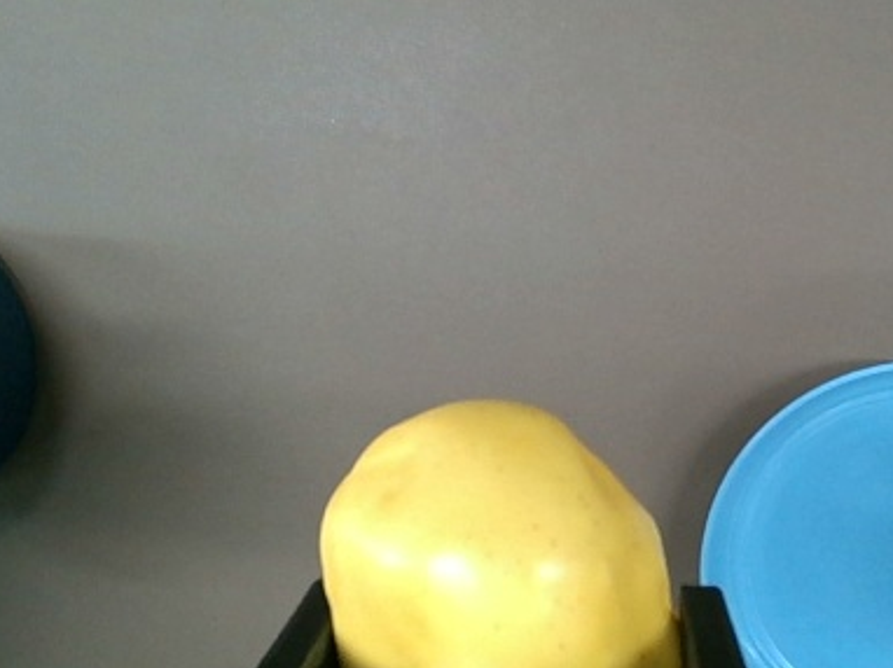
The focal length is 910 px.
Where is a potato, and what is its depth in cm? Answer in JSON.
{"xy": [496, 582], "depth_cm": 12.3}
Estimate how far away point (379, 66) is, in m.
0.436
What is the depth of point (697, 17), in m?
0.413
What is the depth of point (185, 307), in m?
0.460
